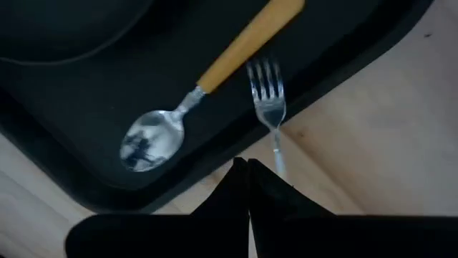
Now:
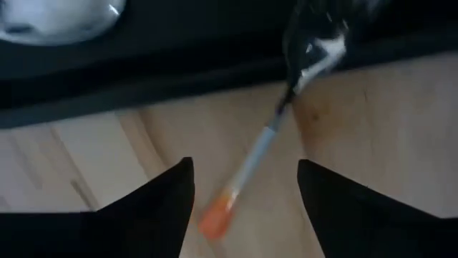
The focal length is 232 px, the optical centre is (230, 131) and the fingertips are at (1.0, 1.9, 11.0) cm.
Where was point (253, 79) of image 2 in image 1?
[260, 138]
